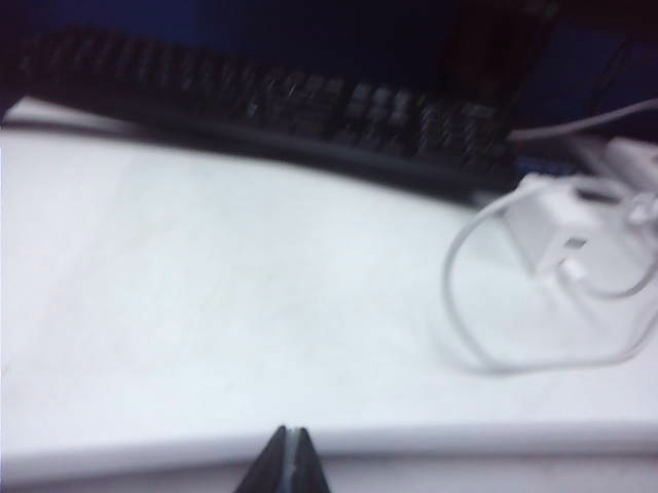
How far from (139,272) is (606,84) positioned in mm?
579

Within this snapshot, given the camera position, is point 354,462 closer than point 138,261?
Yes

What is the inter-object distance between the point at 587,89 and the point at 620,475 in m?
0.485

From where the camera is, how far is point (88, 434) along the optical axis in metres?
0.165

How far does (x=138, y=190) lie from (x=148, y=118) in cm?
9.2

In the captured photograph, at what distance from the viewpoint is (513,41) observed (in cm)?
44.8

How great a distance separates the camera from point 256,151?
366mm

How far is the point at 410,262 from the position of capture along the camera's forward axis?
11.45 inches

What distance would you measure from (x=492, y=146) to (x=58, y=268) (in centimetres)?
32.1

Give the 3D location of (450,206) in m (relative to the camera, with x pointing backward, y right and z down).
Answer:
(-0.367, 0.089, -0.032)

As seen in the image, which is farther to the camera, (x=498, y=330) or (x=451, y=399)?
(x=498, y=330)

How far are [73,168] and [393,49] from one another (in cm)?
37.0

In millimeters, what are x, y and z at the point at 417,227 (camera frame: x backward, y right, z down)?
(-330, 57, -15)

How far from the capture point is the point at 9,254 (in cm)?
23.0

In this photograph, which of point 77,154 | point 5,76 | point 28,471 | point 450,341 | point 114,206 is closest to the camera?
point 28,471

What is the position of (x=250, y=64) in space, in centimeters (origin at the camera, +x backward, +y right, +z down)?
(-45.3, -8.4, -17.8)

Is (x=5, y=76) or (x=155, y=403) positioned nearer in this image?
(x=155, y=403)

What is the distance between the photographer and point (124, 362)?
0.631 feet

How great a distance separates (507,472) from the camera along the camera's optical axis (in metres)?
0.226

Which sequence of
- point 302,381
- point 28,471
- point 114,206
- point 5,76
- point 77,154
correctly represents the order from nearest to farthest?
point 28,471 < point 302,381 < point 114,206 < point 77,154 < point 5,76

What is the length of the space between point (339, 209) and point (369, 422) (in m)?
0.171

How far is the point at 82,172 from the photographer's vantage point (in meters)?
0.303

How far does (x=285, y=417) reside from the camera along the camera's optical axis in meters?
0.184
